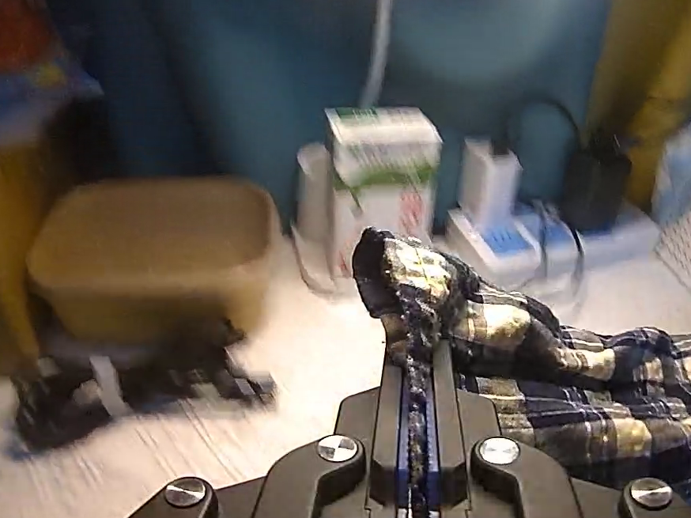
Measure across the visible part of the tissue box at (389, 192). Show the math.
Real size: about 6.7 cm
Edge pixels: (330, 193), (433, 192)
Size in the image = sqrt((433 - 330)^2 + (193 - 192)^2) = 103 px
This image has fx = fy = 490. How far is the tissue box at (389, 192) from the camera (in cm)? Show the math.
Depth = focal length * real size / size in the image = 490 * 6.7 / 103 = 31.9 cm
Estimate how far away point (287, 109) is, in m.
0.327
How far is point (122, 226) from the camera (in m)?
0.270
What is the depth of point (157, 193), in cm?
30.4
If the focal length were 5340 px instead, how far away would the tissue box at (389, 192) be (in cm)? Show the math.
Depth = focal length * real size / size in the image = 5340 * 6.7 / 103 = 347.4 cm
